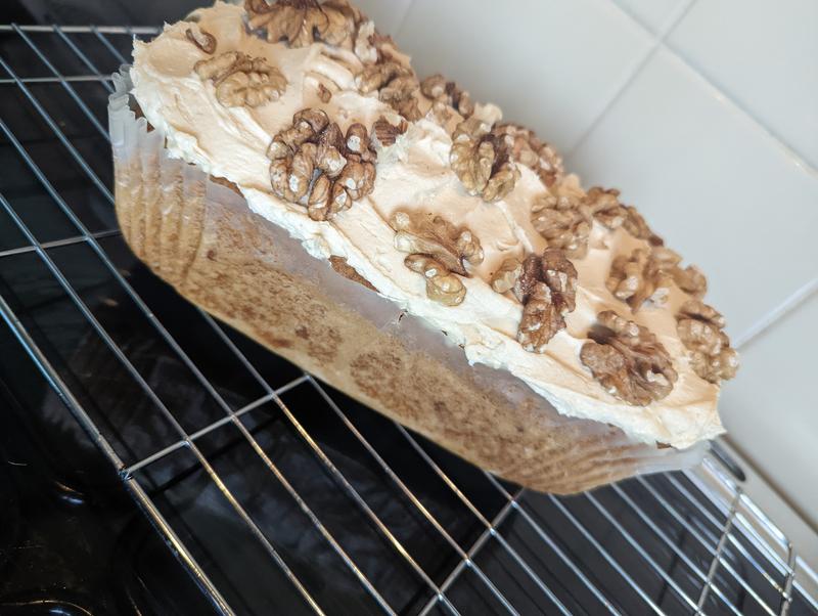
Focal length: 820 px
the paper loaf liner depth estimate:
26.0 centimetres.
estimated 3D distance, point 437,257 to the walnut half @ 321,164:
4.2 centimetres.
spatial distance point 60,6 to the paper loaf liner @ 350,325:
19.9 centimetres.
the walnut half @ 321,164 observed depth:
23.2 centimetres.
